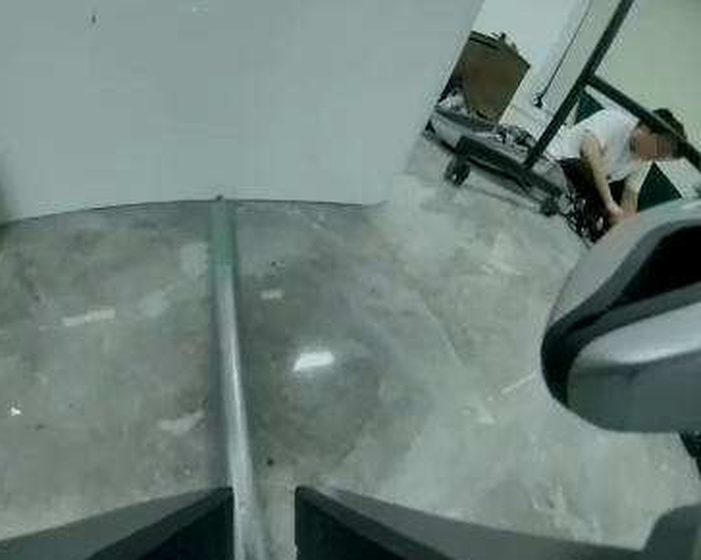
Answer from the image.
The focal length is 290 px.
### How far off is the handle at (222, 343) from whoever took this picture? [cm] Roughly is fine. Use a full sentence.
The handle at (222, 343) lies at roughly 17 cm from the camera.

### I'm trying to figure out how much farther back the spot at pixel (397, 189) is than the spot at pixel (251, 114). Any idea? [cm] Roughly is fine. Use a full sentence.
Measured from the camera, the spot at pixel (397, 189) sits behind the spot at pixel (251, 114) by 24 cm.

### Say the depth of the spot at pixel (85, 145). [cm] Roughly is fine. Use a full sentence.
The spot at pixel (85, 145) appears at a camera distance of 18 cm.

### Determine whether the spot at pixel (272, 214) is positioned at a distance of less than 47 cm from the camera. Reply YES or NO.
YES

